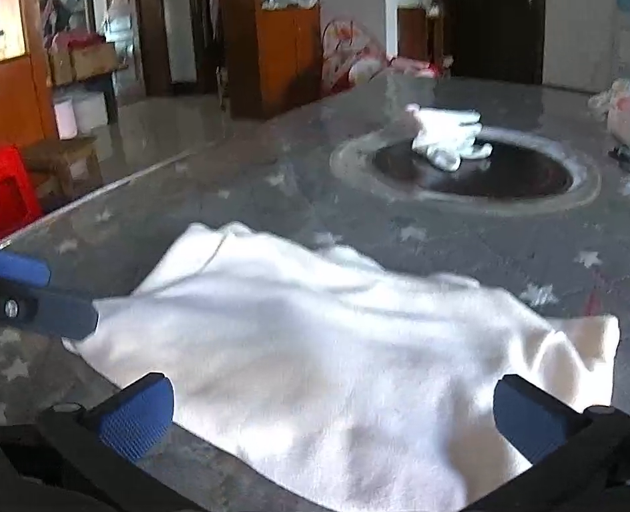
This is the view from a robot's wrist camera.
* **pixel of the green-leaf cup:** not visible
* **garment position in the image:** x=347, y=364
